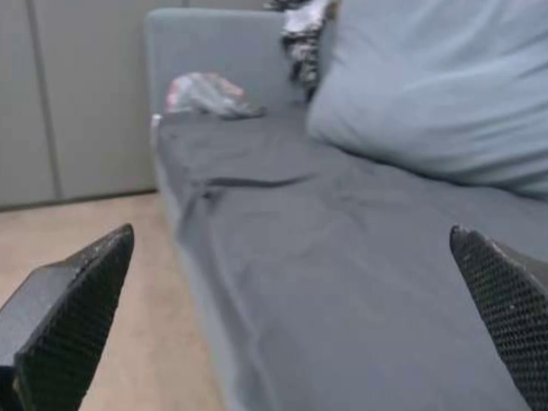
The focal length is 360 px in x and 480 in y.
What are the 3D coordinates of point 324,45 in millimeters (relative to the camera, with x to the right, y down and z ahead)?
(177, -424, 1306)

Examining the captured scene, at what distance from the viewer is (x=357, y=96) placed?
881 mm

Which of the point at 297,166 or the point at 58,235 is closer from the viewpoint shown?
the point at 297,166

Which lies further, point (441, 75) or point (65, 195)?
point (65, 195)

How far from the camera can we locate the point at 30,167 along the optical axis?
52.53 inches

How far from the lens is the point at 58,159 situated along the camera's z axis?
1.386m

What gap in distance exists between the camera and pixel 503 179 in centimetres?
69.9

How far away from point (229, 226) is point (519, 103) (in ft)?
1.924

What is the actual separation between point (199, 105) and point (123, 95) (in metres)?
0.309

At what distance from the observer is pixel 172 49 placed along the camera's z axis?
1.363 m

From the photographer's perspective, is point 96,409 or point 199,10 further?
point 199,10

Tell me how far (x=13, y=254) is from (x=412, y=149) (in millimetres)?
1150

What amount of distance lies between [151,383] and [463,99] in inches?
29.27

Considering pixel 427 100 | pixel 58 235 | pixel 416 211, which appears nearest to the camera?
pixel 416 211

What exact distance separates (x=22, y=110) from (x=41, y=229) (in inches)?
13.53

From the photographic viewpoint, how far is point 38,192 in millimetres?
1370

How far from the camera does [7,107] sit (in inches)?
49.19

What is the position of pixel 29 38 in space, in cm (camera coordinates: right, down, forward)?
(-85.4, -43.7, 123.9)

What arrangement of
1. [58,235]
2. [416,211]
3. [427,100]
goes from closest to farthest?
[416,211], [427,100], [58,235]

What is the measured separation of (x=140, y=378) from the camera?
673 mm

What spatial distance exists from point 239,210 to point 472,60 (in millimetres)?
566

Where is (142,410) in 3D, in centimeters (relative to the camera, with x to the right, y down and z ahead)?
(-23.2, 27.1, 61.1)

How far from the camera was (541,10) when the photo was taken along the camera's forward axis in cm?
72.3
